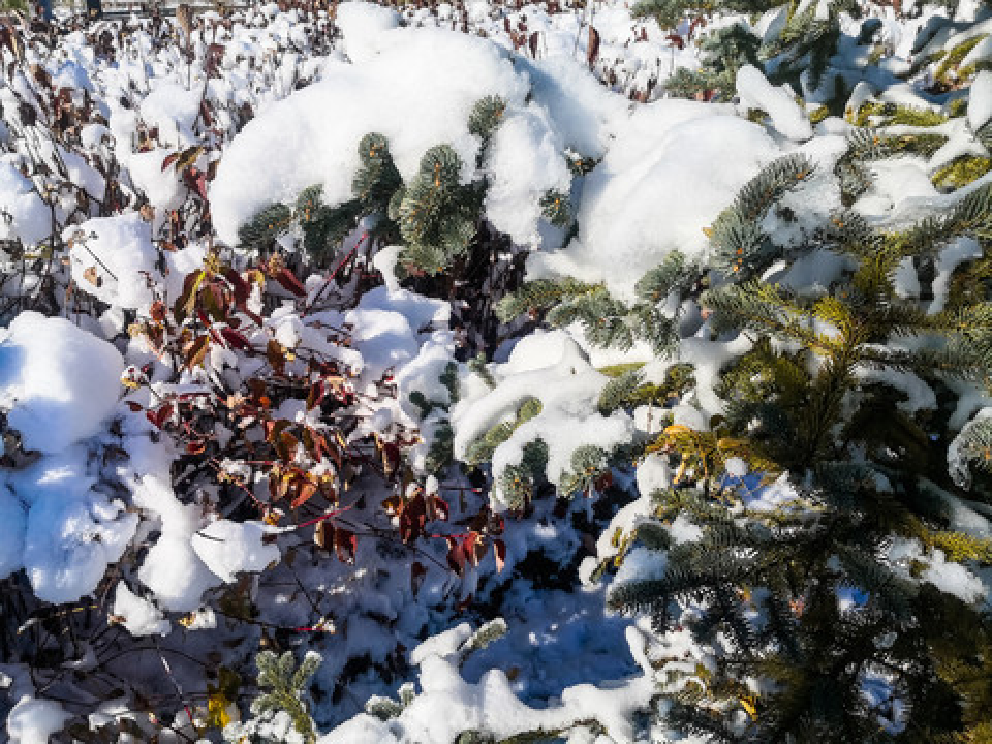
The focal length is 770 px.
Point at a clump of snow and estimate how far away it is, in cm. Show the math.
Location: (364, 114)
Edges: (211, 193), (505, 56)
Apparent span = sqrt((505 - 211)^2 + (193 - 56)^2) = 324 px
Real span ≈ 42.0 cm
Distance from the camera = focal length * real span / apparent span = 770 * 42.0 / 324 = 99.8 cm
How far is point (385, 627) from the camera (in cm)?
139.4
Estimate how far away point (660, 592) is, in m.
0.800
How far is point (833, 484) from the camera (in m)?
0.746
